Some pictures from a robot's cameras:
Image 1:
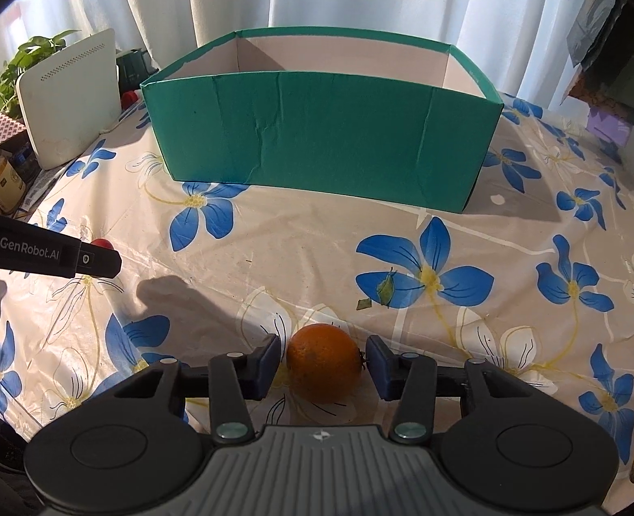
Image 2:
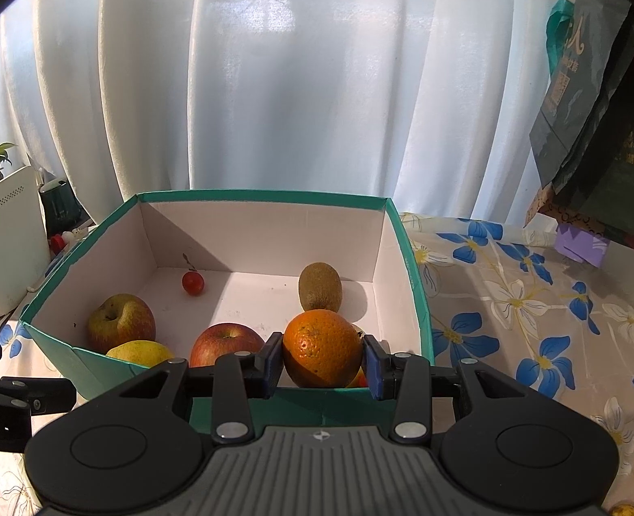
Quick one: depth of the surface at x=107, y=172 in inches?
17.3 inches, roughly.

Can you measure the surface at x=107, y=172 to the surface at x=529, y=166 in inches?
Estimated: 30.3 inches.

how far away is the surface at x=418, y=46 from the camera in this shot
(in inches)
The surface at x=418, y=46 sits about 13.6 inches away.

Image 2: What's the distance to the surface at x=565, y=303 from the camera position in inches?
Depth: 12.2 inches.

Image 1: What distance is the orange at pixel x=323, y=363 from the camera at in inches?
It's about 4.8 inches away.

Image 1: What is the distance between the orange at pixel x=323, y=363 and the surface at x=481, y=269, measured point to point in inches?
About 6.1 inches, straight-line.

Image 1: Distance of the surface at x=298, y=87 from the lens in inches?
Close to 7.2 inches.

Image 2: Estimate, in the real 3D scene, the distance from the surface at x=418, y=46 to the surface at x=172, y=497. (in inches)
I'd say 19.5 inches.

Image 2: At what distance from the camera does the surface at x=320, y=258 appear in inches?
Somewhere near 13.2 inches.

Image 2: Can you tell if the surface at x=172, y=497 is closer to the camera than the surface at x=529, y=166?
yes

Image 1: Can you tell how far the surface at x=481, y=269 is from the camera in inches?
8.2 inches.

